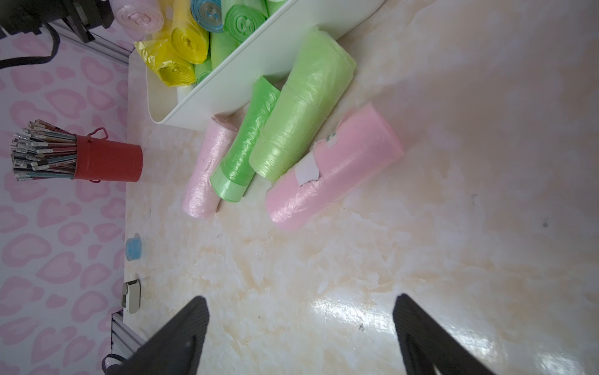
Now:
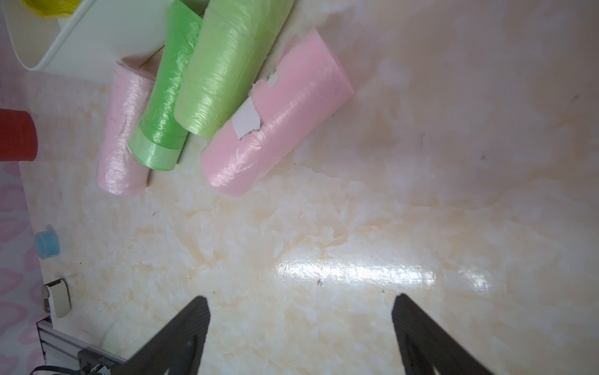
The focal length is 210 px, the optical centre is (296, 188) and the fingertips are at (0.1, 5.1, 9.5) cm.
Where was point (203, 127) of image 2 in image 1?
[270, 172]
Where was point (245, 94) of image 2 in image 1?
[307, 148]
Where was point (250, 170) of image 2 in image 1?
[305, 211]
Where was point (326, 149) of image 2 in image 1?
[374, 199]
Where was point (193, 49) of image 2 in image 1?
[270, 112]
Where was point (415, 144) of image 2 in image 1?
[466, 203]
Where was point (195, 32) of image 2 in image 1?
[272, 99]
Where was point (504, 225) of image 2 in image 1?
[576, 302]
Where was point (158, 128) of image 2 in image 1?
[234, 168]
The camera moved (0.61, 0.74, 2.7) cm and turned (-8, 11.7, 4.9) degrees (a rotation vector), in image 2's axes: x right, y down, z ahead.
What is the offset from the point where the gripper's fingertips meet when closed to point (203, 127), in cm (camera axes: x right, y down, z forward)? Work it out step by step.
In image 1: (270, 172)
Lens distortion: small
With the camera's turn undone = (270, 172) rotated by (8, -11.7, -4.9) degrees = (221, 145)
Parallax in x = 221 - 203 = 18 px
Pixels from centre = 221 - 296 = -75 px
Depth = (focal length * move right - pixels from centre * move ahead) / parallax = (210 * 0.61 - (-75) * 2.7) / 18 = (128.1 - (-202.5)) / 18 = 330.6 / 18 = 18.4 cm
Right of the camera: about -8.1 cm
Down from the camera: about -4.9 cm
From the fingertips = (right, down, depth) - fingertips = (-8.1, -4.9, 18.4) - (0.1, 5.1, 9.5) = (-8.2, -10.0, 8.9) cm
Between the fingers? no
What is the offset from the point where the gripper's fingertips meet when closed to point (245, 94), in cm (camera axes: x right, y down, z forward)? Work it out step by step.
In image 1: (307, 148)
Lens distortion: small, but non-square pixels can throw off triangulation
Depth: about 18.6 cm
Right of the camera: about -4.5 cm
Down from the camera: about -7.7 cm
From the fingertips = (right, down, depth) - fingertips = (-4.5, -7.7, 18.6) - (0.1, 5.1, 9.5) = (-4.6, -12.8, 9.1) cm
Between the fingers? no
